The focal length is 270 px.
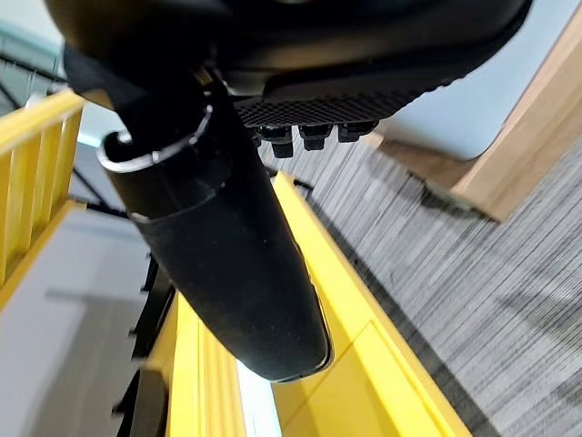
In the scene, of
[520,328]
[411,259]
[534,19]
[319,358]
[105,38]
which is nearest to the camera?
[105,38]

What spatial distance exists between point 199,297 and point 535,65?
605 millimetres

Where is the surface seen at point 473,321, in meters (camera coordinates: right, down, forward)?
(0.412, 0.214, 0.620)

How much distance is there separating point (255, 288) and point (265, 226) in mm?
18

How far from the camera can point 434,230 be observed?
0.769 meters

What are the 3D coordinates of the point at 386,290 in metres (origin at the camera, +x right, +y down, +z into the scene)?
(0.298, 0.199, 0.856)

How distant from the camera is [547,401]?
1.566ft

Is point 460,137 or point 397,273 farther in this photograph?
point 397,273

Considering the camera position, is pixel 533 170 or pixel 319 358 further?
pixel 533 170

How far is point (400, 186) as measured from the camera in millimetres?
933

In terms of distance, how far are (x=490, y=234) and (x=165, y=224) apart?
0.761 m

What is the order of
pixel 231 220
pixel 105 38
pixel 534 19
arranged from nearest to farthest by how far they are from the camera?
pixel 105 38 < pixel 231 220 < pixel 534 19

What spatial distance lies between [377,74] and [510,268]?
2.342 feet

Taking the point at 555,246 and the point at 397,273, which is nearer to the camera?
the point at 555,246

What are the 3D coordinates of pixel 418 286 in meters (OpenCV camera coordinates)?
(0.355, 0.164, 0.761)

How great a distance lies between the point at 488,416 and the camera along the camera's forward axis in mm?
543

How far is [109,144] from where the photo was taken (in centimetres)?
5.6

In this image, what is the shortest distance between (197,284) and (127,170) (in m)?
0.033

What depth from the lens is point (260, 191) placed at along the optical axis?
2.71 inches

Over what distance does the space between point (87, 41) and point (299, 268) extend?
68 millimetres

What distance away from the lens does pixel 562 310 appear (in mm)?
498

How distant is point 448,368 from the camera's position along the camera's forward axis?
0.633m

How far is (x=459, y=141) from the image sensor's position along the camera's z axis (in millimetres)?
467
